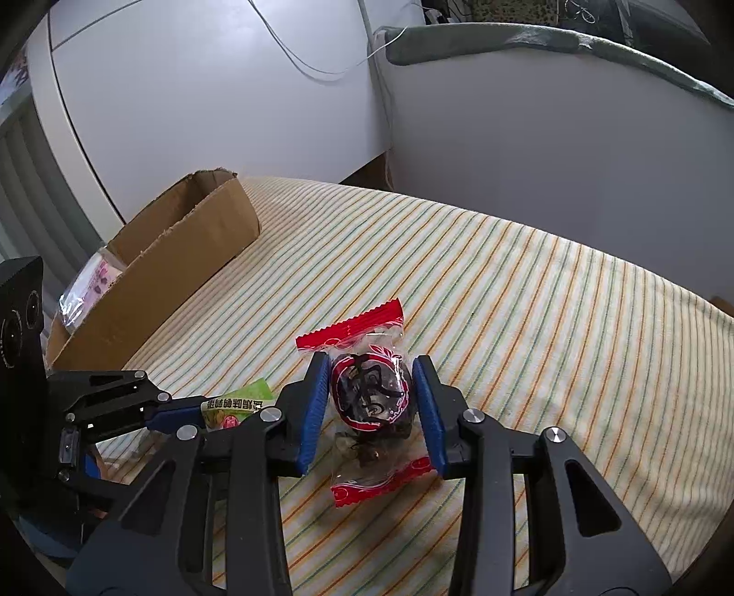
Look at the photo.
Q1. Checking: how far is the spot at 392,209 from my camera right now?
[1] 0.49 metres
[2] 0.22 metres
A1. 2

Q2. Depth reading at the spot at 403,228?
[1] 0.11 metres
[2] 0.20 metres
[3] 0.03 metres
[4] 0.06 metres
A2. 2

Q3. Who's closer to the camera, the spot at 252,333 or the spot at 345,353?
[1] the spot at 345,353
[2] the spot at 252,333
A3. 1

